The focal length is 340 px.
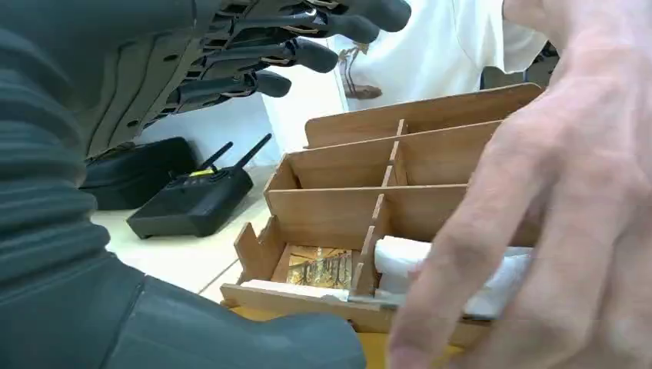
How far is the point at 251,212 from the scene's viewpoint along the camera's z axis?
50.5 centimetres

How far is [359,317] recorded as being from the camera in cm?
16.9

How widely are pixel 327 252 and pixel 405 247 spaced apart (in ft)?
0.26

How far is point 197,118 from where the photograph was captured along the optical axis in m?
0.77

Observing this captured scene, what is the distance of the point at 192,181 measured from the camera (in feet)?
1.85

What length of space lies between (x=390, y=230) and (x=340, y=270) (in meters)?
0.05

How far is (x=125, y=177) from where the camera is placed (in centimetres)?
69.7

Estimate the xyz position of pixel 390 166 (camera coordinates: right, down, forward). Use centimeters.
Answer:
(4.5, -1.3, 22.7)

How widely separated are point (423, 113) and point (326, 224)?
0.370 ft

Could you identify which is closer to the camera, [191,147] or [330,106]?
[330,106]

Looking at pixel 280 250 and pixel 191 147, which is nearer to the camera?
pixel 280 250

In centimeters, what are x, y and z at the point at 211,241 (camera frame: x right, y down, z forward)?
(-15.4, 7.5, 44.9)

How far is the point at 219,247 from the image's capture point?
426mm

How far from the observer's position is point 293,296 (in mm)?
189

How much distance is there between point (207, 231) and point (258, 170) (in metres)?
0.27

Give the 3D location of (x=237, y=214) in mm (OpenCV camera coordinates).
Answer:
(-136, 43, 516)

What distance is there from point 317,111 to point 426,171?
0.31 m

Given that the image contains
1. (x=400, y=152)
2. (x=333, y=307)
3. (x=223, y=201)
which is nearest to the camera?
(x=333, y=307)

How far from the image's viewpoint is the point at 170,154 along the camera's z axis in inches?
30.55

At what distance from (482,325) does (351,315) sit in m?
0.06

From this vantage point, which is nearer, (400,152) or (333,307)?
(333,307)

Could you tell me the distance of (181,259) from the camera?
1.398 feet

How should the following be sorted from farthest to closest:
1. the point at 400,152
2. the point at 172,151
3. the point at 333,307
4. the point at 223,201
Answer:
the point at 172,151, the point at 223,201, the point at 400,152, the point at 333,307
